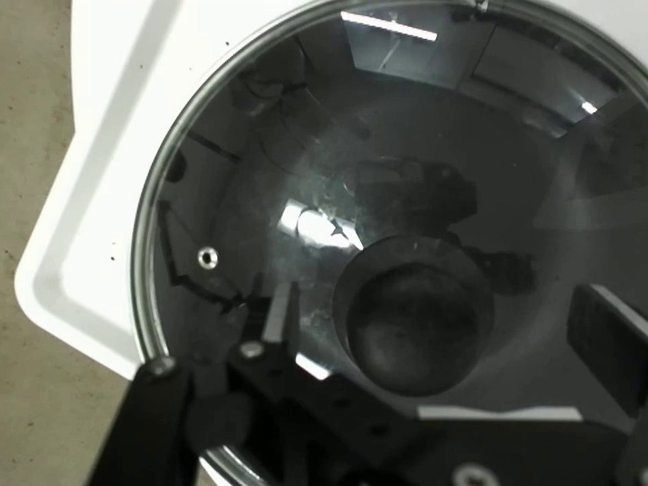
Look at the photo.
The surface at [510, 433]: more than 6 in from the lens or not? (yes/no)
No
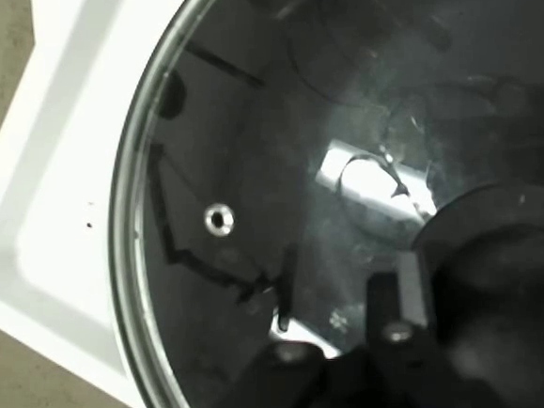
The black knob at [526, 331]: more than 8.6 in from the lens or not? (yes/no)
No
